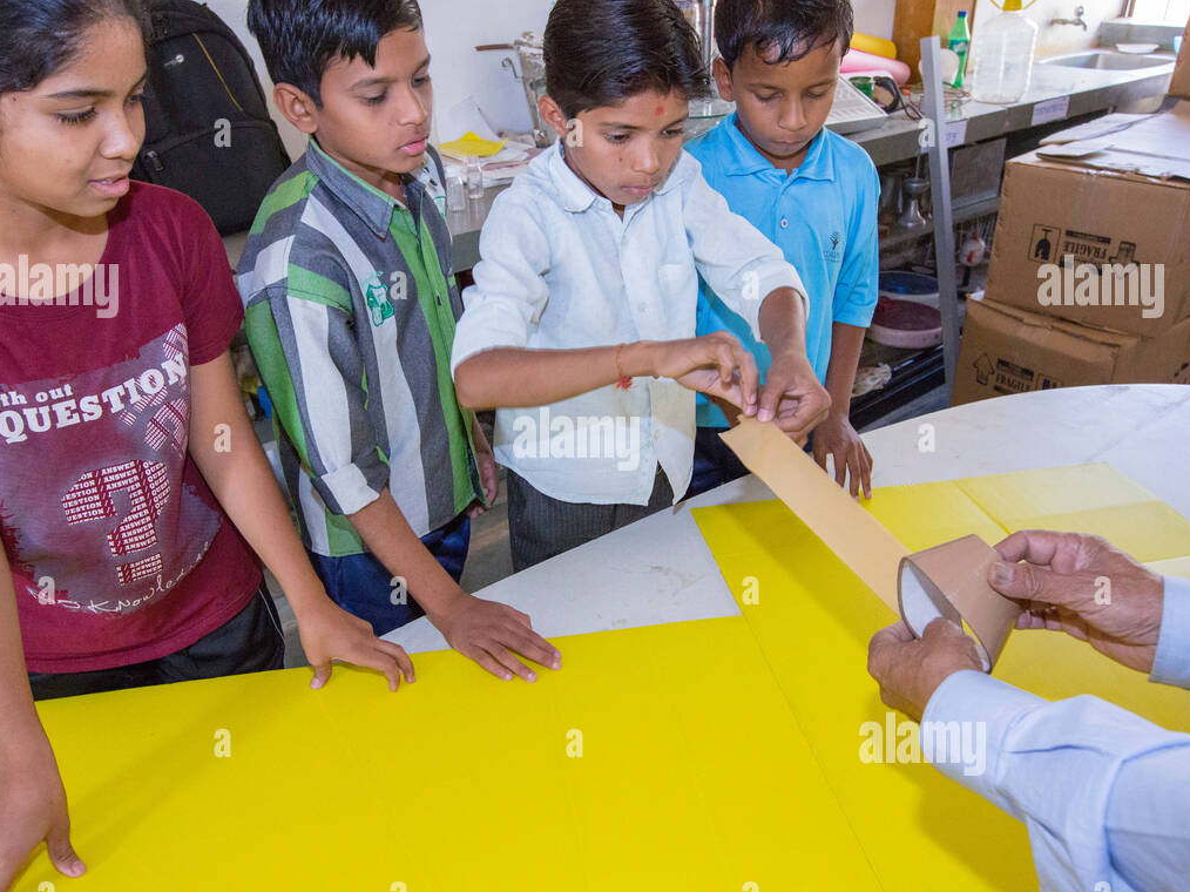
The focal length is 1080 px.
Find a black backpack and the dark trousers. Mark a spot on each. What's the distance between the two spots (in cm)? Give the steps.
Black backpack: at (198, 112), depth: about 170.4 cm
Dark trousers: at (189, 663), depth: about 116.5 cm
Offset across the image: about 80.4 cm
Depth offset = 170.4 - 116.5 = 53.9 cm
Distance = sqrt(offset across the image^2 + depth offset^2) = sqrt(80.4^2 + 53.9^2) = 96.8 cm
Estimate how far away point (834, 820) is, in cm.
89.9
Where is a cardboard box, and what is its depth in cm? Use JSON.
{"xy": [1104, 353], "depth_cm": 195.0}
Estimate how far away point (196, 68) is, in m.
1.70
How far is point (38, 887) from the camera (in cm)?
87.4
